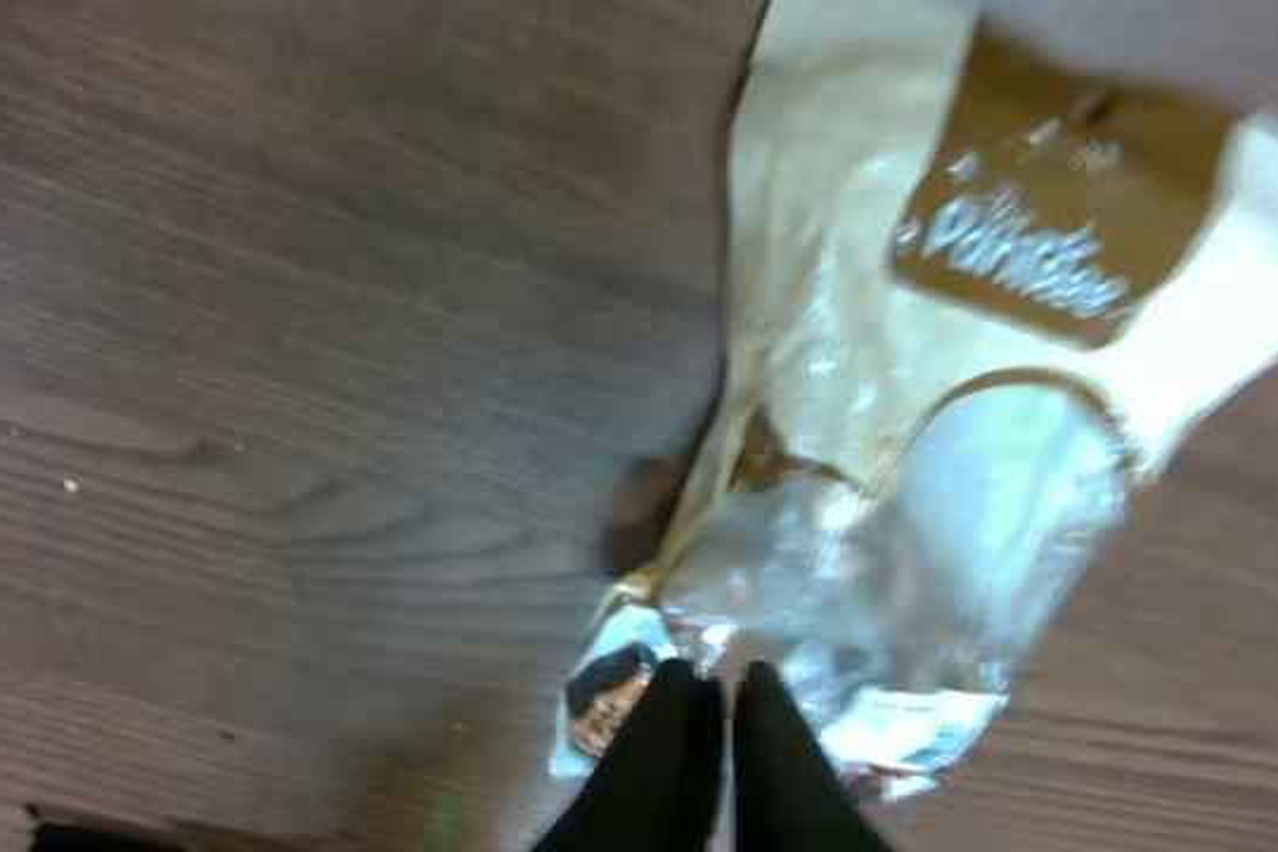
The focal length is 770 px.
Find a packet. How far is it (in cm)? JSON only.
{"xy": [1047, 244], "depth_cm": 17.4}
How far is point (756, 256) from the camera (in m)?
0.18
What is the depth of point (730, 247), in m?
0.20
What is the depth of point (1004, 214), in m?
0.17
